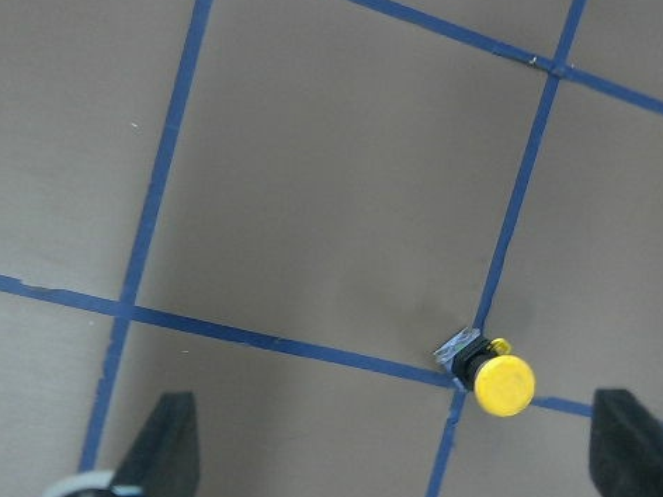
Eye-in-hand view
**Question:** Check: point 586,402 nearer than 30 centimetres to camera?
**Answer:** no

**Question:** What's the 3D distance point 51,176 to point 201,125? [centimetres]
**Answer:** 9.5 centimetres

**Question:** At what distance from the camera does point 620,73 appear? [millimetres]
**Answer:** 465 millimetres

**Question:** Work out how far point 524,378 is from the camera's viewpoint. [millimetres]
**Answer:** 393 millimetres

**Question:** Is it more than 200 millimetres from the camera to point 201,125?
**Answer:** yes

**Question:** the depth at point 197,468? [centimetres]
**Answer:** 14.6 centimetres

